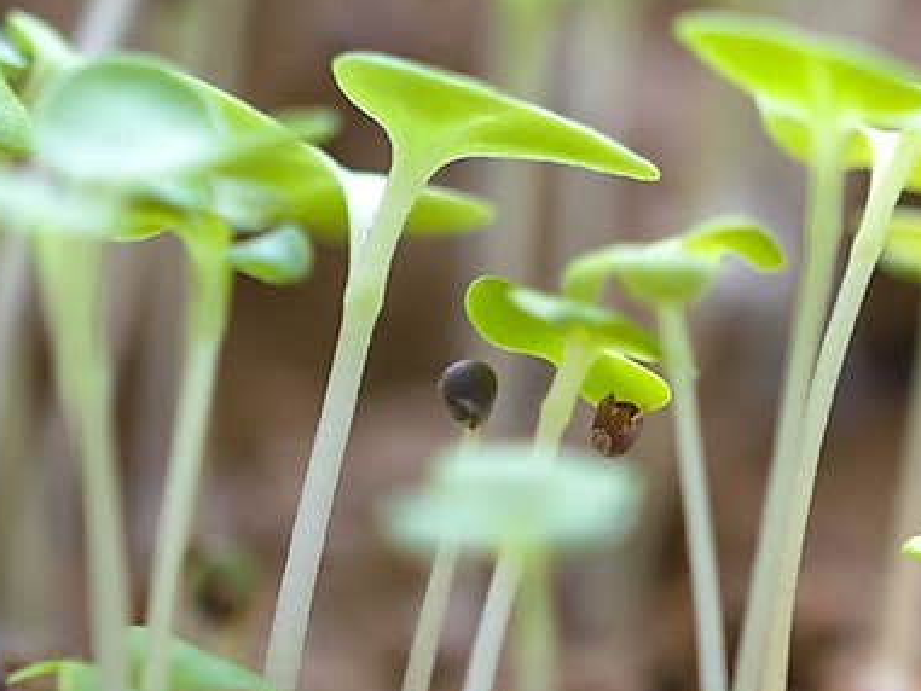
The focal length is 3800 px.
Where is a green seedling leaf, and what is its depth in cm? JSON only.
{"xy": [470, 119], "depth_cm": 12.3}
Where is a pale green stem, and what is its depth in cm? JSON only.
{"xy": [298, 605], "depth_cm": 12.6}
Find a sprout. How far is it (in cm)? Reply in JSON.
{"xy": [378, 235], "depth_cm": 12.6}
